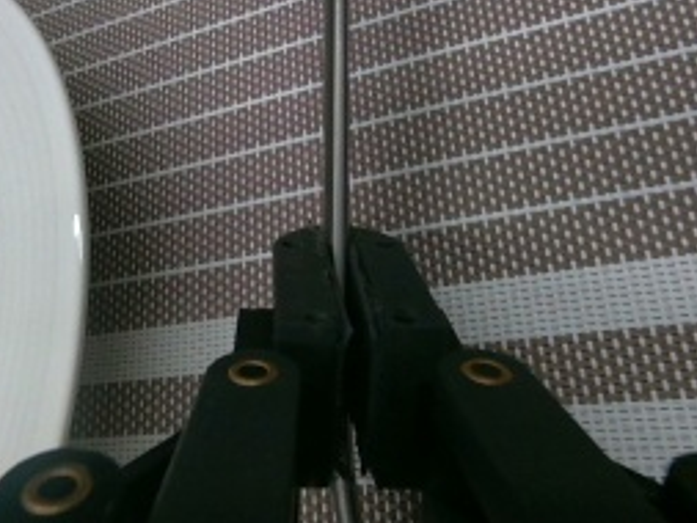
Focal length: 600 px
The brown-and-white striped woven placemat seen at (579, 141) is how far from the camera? Roughly 11.5 centimetres
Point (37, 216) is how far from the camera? Roughly 10.4 centimetres
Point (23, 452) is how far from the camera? Roughly 9.1 centimetres
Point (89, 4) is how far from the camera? Roughly 16.5 centimetres
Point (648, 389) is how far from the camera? Roughly 10.1 centimetres
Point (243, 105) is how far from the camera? Roughly 13.8 centimetres
